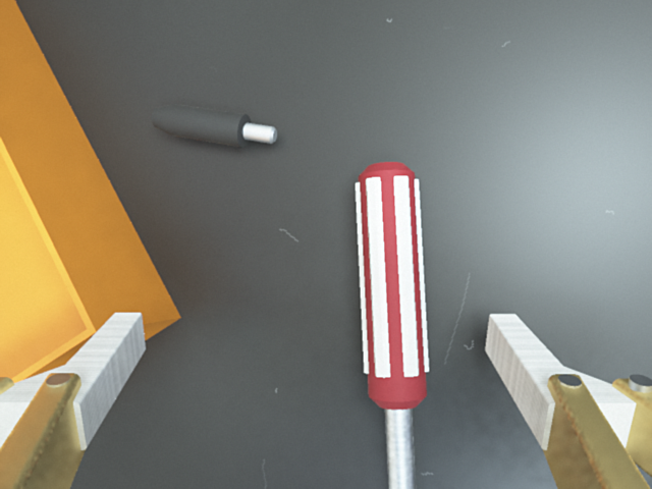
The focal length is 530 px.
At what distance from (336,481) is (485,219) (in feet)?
0.31

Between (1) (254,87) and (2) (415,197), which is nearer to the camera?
(2) (415,197)

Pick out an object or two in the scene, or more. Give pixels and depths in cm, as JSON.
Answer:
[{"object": "screwdriver", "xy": [393, 306], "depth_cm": 15.3}]

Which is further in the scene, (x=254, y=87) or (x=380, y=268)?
(x=254, y=87)

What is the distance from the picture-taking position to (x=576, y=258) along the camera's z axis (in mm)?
158

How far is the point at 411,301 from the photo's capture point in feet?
0.50

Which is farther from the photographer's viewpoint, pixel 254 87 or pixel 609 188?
pixel 254 87

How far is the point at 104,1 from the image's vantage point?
0.659 ft

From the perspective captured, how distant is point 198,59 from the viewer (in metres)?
0.19

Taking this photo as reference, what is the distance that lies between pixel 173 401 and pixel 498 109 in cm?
14.5

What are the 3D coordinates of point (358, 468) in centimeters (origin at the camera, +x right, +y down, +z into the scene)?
(1.0, 7.1, 17.0)

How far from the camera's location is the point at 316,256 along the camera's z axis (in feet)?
0.58

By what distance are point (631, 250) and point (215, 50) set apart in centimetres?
15.0

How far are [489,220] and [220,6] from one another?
11.9 cm

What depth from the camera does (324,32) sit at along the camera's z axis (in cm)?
18.0

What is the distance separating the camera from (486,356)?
16.3 cm

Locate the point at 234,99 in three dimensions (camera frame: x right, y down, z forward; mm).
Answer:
(-32, -51, 186)

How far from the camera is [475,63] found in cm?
16.8
